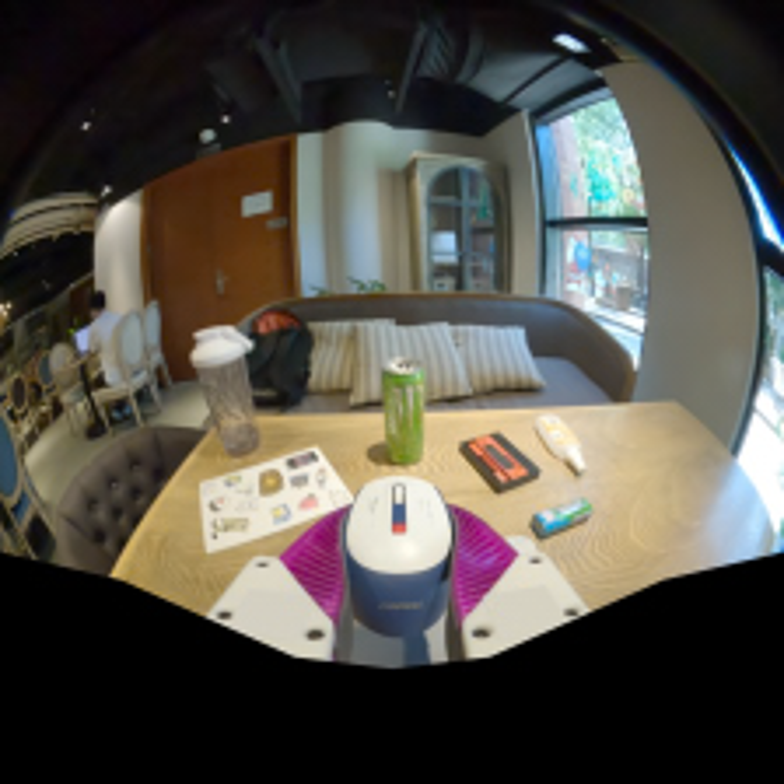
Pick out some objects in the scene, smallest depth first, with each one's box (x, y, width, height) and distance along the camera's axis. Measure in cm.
green blue battery pack: [532, 497, 60, 42]; 30.8 cm
green beverage can: [382, 357, 42, 109]; 40.3 cm
clear shaker bottle: [189, 326, 70, 129]; 40.3 cm
white sticker sheet: [200, 448, 154, 105]; 41.3 cm
white glue bottle: [536, 413, 48, 59]; 48.1 cm
striped pillow: [452, 326, 94, 70]; 123.8 cm
striped pillow: [350, 322, 122, 84]; 128.4 cm
gray sofa: [238, 294, 399, 119]; 130.2 cm
black backpack: [245, 308, 70, 102]; 133.7 cm
striped pillow: [308, 322, 49, 70]; 140.9 cm
glass door cabinet: [410, 154, 98, 140]; 233.5 cm

